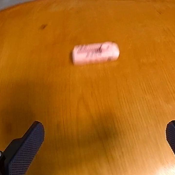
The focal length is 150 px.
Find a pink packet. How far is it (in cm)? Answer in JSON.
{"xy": [95, 52], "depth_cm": 20.6}
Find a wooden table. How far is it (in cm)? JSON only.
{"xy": [57, 99], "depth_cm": 18.5}
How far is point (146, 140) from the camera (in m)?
0.168
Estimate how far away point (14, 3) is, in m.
1.039
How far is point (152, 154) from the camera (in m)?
0.160
